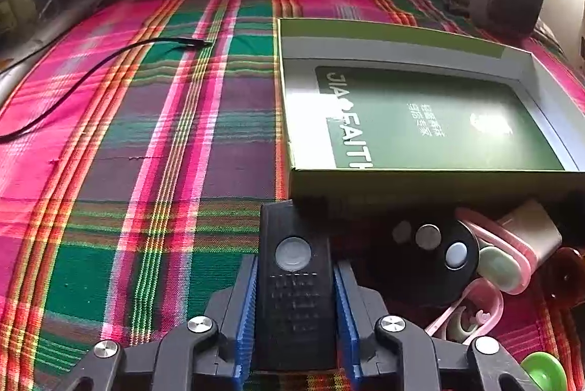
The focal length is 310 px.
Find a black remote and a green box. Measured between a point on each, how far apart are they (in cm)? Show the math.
Black remote: pixel (293, 284), depth ≈ 10.2 cm
Green box: pixel (446, 178), depth ≈ 12.0 cm
Gap in the image plane ≈ 7.3 cm
Depth gap = 12.0 - 10.2 = 1.8 cm
Distance = √(gap in the image plane² + depth gap²) = √(7.3² + 1.8²) = 7.5 cm
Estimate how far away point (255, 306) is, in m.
0.098
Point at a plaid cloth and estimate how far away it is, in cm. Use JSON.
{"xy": [114, 193], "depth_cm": 14.8}
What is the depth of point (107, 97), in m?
0.199
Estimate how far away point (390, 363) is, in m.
0.066
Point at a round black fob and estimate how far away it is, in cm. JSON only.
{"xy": [433, 250], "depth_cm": 11.4}
